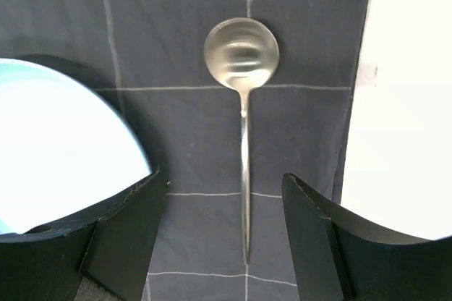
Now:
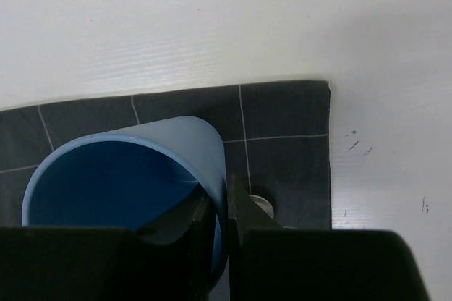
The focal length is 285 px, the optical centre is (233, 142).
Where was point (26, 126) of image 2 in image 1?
out of view
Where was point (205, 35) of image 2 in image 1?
out of view
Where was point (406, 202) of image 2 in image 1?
out of view
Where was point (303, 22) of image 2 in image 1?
out of view
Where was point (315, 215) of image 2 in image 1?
[335, 69]
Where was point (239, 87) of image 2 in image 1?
out of view
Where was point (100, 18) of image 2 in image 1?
out of view
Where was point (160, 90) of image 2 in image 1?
out of view
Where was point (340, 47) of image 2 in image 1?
out of view
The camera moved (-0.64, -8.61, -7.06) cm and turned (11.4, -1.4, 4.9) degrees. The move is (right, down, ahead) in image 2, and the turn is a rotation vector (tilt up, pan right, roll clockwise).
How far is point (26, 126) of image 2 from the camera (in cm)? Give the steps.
Same point in image 1: out of view, so can't triangulate
Depth by eye ≈ 28.4 cm
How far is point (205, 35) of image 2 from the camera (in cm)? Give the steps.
Same point in image 1: out of view, so can't triangulate
Depth by eye ≈ 25.5 cm
